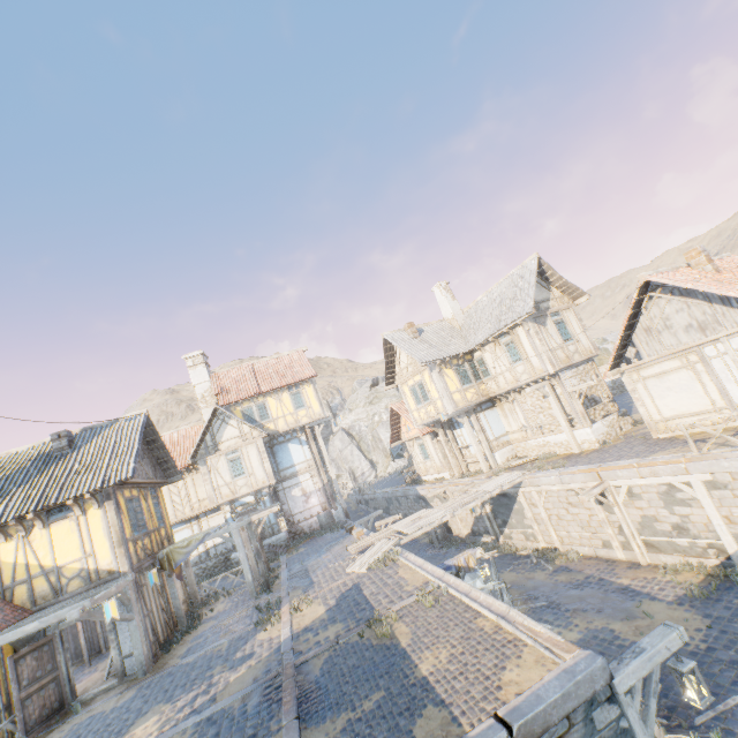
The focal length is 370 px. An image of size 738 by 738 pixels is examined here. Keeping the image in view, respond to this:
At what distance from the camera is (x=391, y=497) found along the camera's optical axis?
29.4 metres

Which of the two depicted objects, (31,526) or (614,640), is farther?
(31,526)

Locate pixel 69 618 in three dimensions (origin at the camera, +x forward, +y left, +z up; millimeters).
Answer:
(8898, 7216, -6020)

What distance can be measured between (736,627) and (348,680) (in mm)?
9460

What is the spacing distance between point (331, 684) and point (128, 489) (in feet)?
36.4

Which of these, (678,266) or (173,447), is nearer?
(678,266)

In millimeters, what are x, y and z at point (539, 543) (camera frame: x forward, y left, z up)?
(16984, -7829, -8041)

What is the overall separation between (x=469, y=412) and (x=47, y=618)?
62.2ft

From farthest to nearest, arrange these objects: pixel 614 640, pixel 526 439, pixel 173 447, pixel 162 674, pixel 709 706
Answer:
pixel 173 447 → pixel 526 439 → pixel 162 674 → pixel 614 640 → pixel 709 706

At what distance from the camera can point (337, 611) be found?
34.0 ft

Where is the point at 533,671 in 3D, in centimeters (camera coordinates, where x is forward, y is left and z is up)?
(548, -244, -450)

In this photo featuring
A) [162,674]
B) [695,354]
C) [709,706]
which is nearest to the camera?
[709,706]

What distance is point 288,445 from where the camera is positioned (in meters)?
25.5

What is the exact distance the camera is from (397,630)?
818cm

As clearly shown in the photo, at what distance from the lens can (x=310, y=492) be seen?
24.9 m

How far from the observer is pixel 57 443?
1420 cm

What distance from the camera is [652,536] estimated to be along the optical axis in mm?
12641

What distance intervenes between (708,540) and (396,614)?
10.0 m

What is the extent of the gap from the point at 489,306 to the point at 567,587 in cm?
1439

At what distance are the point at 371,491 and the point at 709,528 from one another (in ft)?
80.8

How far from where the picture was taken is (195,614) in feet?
51.2

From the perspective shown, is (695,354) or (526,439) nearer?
(695,354)

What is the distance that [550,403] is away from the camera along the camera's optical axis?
60.8ft
